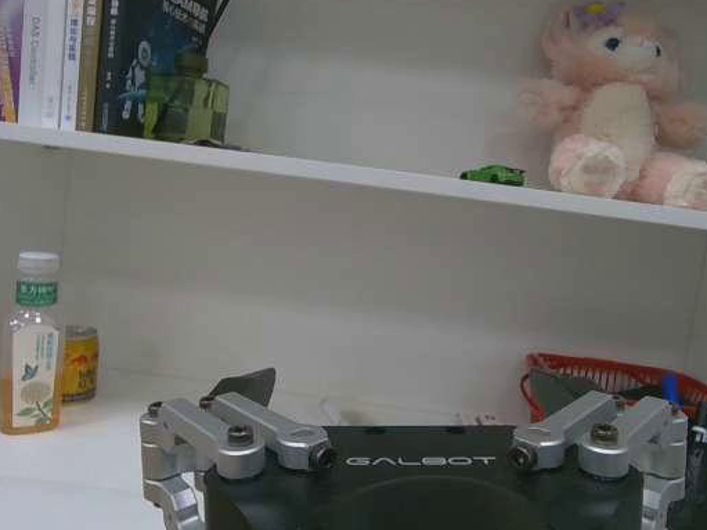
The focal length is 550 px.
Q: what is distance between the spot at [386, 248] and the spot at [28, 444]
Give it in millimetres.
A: Roughly 508 millimetres
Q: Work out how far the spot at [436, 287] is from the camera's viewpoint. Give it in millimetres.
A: Roughly 820 millimetres
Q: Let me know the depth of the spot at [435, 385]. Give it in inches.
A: Roughly 33.0 inches
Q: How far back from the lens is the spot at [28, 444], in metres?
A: Roughly 0.619 metres
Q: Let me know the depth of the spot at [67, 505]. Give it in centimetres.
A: Roughly 50.7 centimetres
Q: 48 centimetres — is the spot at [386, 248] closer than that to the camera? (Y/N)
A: N
